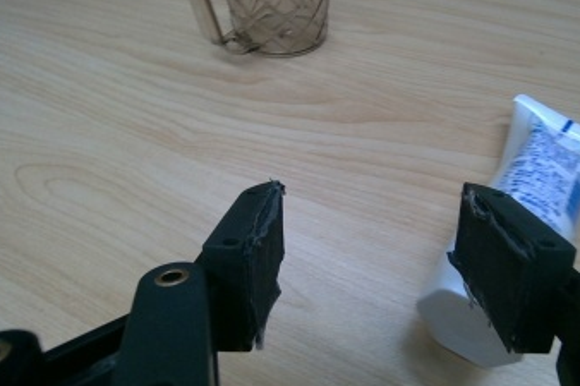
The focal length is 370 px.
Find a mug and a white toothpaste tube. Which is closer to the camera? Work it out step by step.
Mug: pixel (278, 21), depth ≈ 24.8 cm
White toothpaste tube: pixel (556, 160), depth ≈ 16.0 cm
Depths: 16.0 < 24.8
Closer to the camera: white toothpaste tube
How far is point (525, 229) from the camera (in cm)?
7.6
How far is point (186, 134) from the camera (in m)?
0.215
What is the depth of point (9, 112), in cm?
22.5
